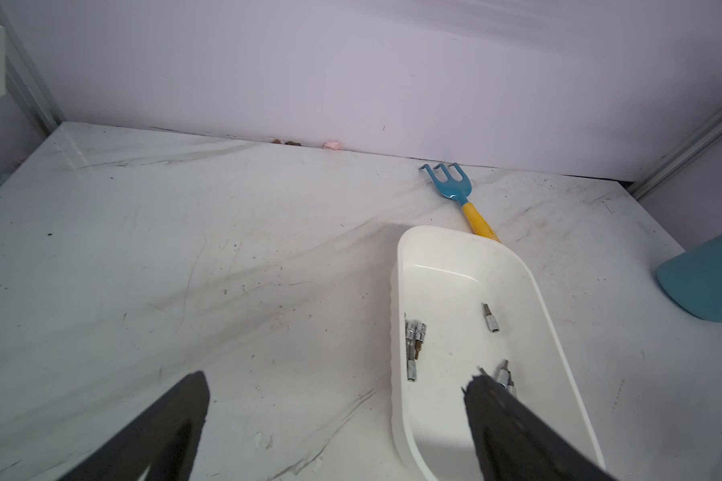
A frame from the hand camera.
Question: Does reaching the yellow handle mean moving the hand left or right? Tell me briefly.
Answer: In the photo, the yellow handle is found to the right of the gripper.

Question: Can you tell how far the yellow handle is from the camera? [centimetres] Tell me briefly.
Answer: In this image, the depth of the yellow handle is roughly 42.1 centimeters.

